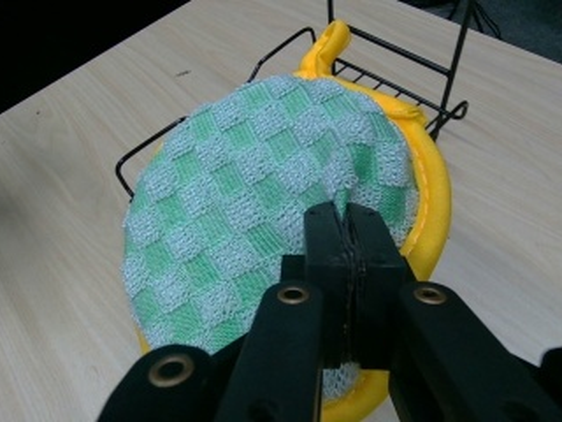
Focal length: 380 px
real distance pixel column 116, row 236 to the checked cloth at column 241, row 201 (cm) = 21.1
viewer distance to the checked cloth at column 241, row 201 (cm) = 12.3
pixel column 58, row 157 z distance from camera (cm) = 36.0
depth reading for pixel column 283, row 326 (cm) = 6.3
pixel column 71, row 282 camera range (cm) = 28.6
